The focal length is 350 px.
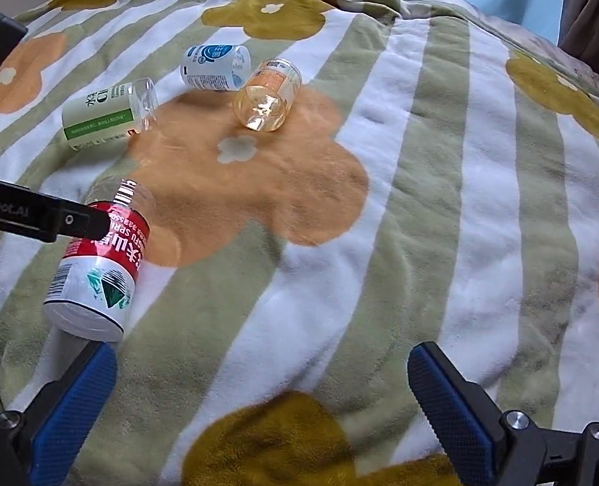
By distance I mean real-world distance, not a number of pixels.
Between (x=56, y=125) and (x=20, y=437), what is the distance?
18.75 inches

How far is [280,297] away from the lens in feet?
0.83

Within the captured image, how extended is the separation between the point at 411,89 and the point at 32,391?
0.54 m

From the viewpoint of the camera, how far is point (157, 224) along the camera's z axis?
29.3 centimetres

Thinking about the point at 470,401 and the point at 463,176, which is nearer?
the point at 470,401

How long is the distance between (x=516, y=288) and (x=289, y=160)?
0.24 m

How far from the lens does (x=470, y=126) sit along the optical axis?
38.3 cm

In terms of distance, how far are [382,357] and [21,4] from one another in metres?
1.22

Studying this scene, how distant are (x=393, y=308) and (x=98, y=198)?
0.24m

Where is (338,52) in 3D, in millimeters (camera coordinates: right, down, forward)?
(67, -293, 476)

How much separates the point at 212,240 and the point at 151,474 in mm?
191

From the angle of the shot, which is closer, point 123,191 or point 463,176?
point 123,191

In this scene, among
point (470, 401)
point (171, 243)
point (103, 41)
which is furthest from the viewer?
point (103, 41)

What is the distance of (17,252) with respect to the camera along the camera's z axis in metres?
0.26

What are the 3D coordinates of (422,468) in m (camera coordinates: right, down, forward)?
(0.085, 0.145, 0.181)

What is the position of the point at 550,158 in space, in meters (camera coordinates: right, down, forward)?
(0.325, -0.107, 0.348)

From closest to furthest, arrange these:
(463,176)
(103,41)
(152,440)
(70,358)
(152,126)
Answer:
(152,440) → (70,358) → (463,176) → (152,126) → (103,41)

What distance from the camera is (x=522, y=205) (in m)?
0.32

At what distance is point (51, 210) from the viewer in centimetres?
13.0

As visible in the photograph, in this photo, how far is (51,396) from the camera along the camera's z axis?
7.1cm

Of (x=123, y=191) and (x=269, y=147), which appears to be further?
(x=269, y=147)

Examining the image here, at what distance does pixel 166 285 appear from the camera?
0.26 metres

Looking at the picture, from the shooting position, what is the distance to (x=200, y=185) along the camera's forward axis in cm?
31.6
